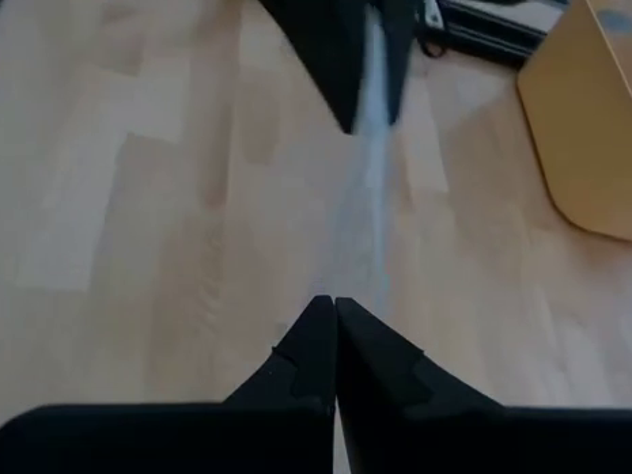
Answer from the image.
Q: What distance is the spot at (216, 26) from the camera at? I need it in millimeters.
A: 433 millimeters
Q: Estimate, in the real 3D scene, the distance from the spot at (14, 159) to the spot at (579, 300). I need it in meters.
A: 0.499 meters
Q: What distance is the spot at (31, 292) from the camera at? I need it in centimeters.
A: 26.5 centimeters
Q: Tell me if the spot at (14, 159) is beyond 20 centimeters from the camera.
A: yes
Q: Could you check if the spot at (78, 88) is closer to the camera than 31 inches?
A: yes
